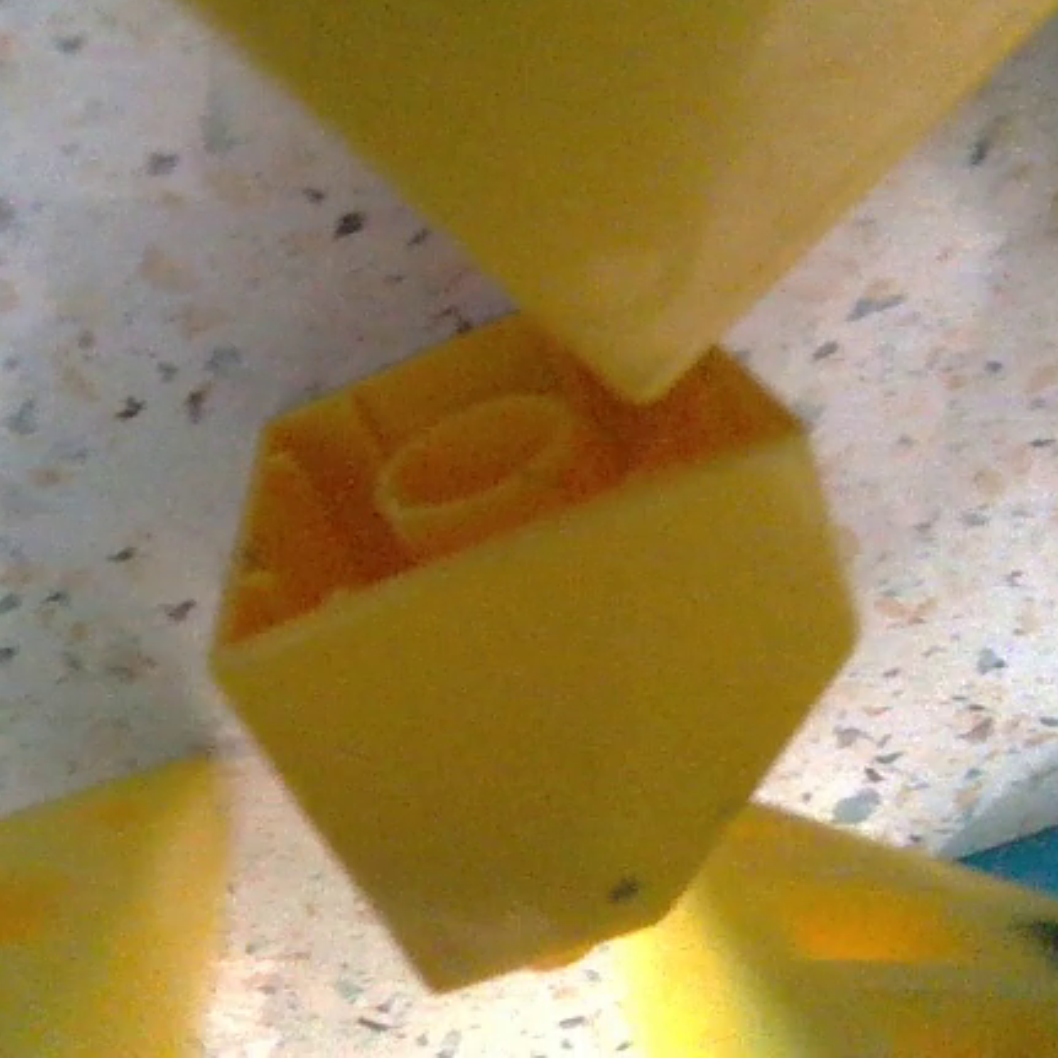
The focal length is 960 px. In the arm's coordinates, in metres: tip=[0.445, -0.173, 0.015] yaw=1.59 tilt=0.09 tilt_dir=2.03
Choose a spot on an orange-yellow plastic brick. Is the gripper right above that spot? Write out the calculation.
Orange-yellow plastic brick: pixel (526, 691)
Spot straight below the gripper: (414, 809)
Error right in the picture ≈ 0.005 m
Error up in the picture ≈ 0.036 m
Picture right, in the arm's axes = (cos(yaw), sin(yaw)) = (cos(1.59), sin(1.59)) = (-0.019, 1.000)
Picture up, in the arm's axes = (-sin(yaw), cos(yaw)) = (-1.000, -0.019)
Move = error right · picture right + error up · picture up = 0.005 · (-0.019, 1.000) + 0.036 · (-1.000, -0.019) = (-0.036, 0.004) m
Goal = tip + move = (0.445, -0.173) + (-0.036, 0.004) = (0.409, -0.169) m
Distance to move = √((-0.036)² + 0.004²) = 0.036 m
Lined up (within 0.02 m)? 0.036 ≥ 0.02, so no
